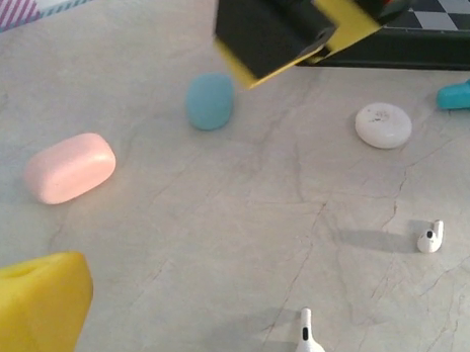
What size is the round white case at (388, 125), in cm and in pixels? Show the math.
True size ≈ 5.0 cm
Edges: (355, 125), (411, 125)
Size in the image = 411 − 355 = 56 px
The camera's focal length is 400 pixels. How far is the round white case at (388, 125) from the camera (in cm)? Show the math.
Depth = focal length × true size / size in the image = 400 × 5.0 / 56 = 35.7 cm
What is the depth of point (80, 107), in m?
0.368
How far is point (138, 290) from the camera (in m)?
0.245
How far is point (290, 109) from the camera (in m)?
0.381
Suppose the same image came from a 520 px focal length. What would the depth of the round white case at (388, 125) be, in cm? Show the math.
Depth = focal length × true size / size in the image = 520 × 5.0 / 56 = 46.4 cm
